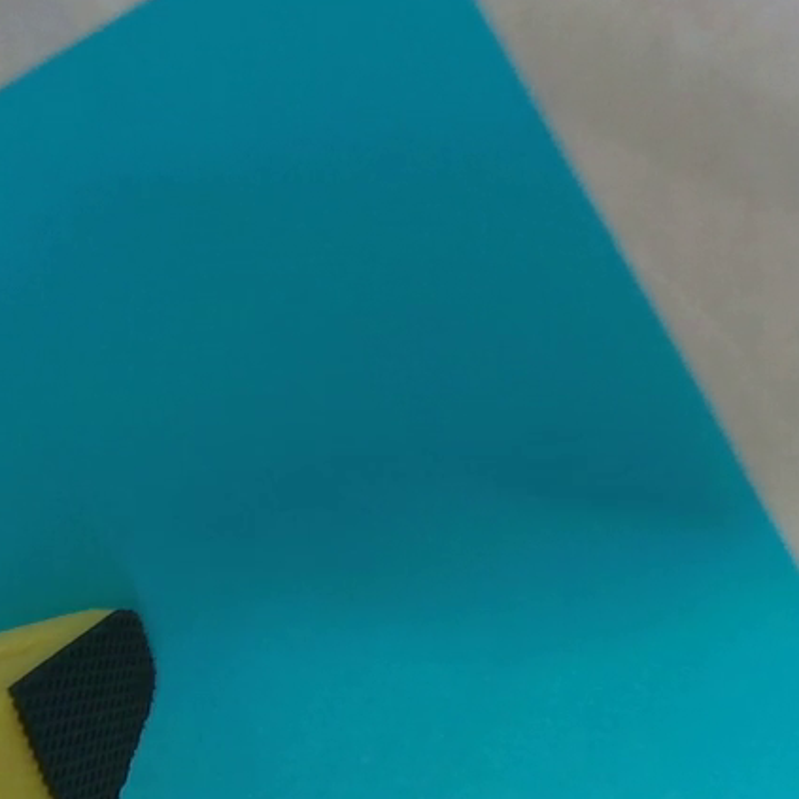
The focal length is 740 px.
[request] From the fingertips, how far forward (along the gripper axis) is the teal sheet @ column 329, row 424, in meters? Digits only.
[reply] 0.013
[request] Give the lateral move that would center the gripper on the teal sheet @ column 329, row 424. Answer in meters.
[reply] left by 0.021
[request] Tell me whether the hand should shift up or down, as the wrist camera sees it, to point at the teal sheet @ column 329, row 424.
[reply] up
